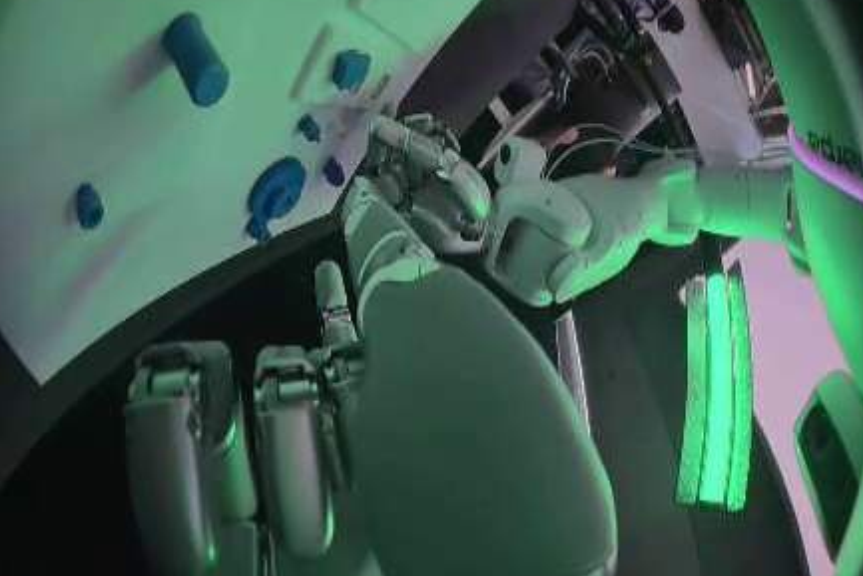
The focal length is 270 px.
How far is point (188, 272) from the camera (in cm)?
20.7
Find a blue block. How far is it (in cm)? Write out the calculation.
Pixel: (351, 70)
Opposite edges: (351, 50), (351, 90)
Size in the image = 90 − 50 = 40 px
True size ≈ 2.5 cm
Depth = focal length × true size / size in the image = 270 × 2.5 / 40 = 16.9 cm
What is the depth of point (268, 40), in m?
0.112
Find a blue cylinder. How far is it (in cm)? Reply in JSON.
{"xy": [204, 76], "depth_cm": 6.3}
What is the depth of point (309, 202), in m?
0.323
